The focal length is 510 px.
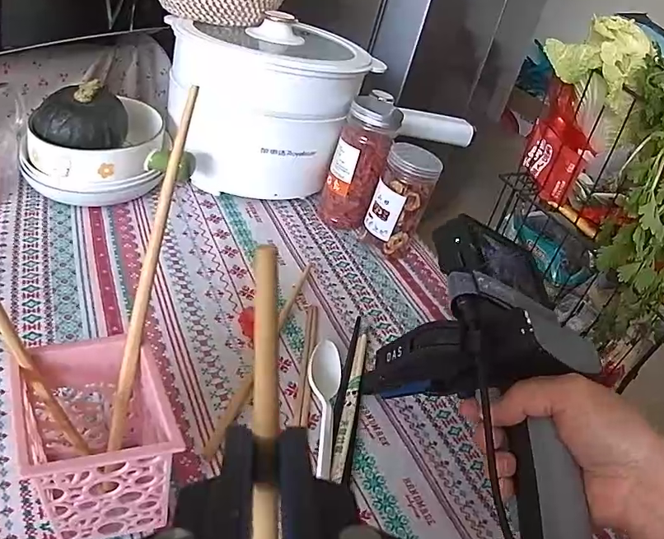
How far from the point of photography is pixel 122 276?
1.387 feet

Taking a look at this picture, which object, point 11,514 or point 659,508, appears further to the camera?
point 11,514

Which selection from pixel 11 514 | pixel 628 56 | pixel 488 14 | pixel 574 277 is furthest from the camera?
pixel 488 14

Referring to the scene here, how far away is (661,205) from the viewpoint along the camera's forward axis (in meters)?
0.404

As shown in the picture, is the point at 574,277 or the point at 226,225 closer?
the point at 226,225

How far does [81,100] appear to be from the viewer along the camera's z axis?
44.8 cm

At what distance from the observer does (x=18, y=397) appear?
0.653 ft

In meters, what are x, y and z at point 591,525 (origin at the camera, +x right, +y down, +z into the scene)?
(0.146, 0.132, 0.223)

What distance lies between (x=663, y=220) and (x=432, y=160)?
25.1 centimetres

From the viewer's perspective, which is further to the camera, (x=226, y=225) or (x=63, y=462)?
(x=226, y=225)

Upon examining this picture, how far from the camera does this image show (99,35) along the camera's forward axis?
59.9cm

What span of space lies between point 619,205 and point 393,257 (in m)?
0.277

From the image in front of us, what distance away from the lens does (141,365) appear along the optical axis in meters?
0.251

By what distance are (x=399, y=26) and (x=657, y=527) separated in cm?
70.1

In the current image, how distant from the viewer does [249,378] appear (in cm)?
37.8

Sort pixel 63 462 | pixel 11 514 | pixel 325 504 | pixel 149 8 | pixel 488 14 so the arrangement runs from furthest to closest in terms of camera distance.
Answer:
pixel 488 14 → pixel 149 8 → pixel 11 514 → pixel 63 462 → pixel 325 504

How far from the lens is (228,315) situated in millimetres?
427

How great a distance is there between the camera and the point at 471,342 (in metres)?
0.261

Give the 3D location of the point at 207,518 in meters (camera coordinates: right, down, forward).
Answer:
(-0.021, 0.044, 0.080)

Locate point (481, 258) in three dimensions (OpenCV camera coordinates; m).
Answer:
(0.089, -0.007, 0.292)

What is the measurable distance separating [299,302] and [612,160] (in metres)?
0.394

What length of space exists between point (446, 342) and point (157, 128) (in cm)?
40.3

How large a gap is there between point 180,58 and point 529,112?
254.0cm
